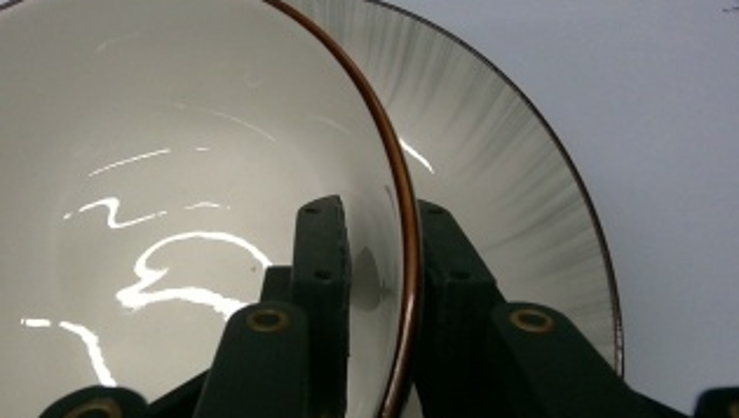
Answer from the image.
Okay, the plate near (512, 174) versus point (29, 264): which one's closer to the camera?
point (29, 264)

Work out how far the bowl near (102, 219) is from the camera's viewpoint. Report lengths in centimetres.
~11.0cm

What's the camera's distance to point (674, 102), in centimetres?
~14.4cm

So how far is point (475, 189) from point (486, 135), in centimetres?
~1.4cm

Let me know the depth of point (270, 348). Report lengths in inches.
~2.4in

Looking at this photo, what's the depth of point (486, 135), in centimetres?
~13.0cm

